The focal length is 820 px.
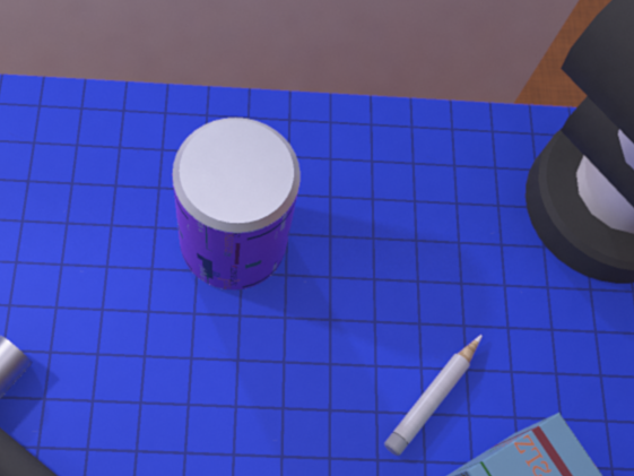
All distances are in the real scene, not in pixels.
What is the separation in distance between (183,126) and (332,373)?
0.696 ft

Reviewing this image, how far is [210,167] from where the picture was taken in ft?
1.548

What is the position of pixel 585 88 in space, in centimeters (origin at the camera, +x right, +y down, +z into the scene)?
(12.6, -7.0, 39.4)

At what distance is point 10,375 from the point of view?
0.502 meters

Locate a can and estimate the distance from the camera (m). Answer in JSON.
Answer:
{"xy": [234, 201], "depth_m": 0.466}

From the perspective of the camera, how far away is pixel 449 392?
0.551 metres

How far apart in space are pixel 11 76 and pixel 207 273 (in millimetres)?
222

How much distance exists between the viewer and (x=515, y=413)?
55.1cm

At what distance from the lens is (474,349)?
21.86 inches

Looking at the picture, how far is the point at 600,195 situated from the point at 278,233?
222mm

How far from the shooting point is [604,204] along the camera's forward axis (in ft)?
1.833

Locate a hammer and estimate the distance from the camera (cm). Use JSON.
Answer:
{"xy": [17, 473], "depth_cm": 47.6}

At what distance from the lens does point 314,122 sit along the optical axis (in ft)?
2.028

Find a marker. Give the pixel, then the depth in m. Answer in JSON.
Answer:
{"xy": [431, 399], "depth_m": 0.535}

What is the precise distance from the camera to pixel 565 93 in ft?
4.850

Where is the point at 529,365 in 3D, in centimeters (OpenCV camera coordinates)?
(14.4, 8.7, 56.5)

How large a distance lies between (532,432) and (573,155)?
8.48 inches
